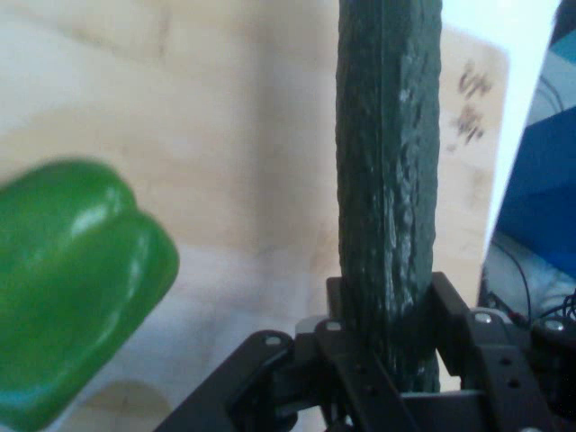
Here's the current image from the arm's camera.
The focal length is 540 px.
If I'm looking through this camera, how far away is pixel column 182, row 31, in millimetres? 243
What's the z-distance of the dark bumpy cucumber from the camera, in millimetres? 157
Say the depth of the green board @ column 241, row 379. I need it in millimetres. No green board in this image
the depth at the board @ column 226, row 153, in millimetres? 243
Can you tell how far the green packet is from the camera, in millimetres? Not found
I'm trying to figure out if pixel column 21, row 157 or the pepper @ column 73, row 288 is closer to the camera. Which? pepper @ column 73, row 288
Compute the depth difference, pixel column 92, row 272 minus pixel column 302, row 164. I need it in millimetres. -87
